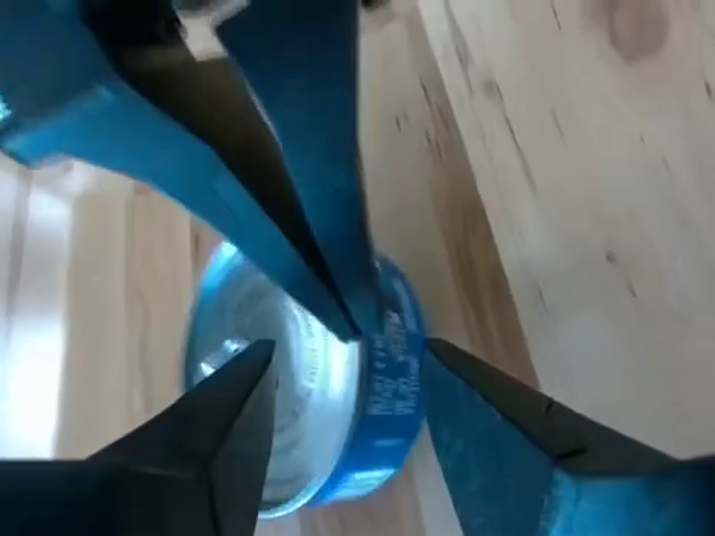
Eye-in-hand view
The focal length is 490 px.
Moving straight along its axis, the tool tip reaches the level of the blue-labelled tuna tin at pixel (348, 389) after 0.008 m.
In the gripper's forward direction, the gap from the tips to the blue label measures 0.011 m.
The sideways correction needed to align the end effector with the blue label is 0.010 m right.
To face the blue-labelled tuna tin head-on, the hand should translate 0.001 m left and 0.012 m down.
